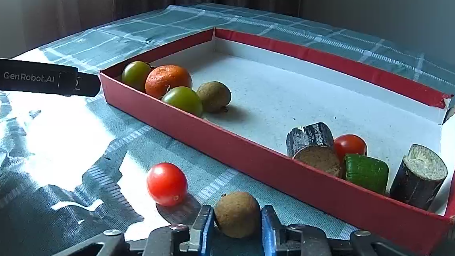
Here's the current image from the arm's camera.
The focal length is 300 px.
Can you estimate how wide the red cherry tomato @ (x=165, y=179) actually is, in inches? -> About 0.9 in.
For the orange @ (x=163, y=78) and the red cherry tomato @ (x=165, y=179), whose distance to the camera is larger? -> The orange.
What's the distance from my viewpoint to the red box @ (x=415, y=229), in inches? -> About 5.4 in.
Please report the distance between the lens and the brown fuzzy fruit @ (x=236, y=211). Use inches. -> About 5.3 in.
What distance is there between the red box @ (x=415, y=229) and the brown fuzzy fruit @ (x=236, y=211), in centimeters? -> About 10.0 cm.
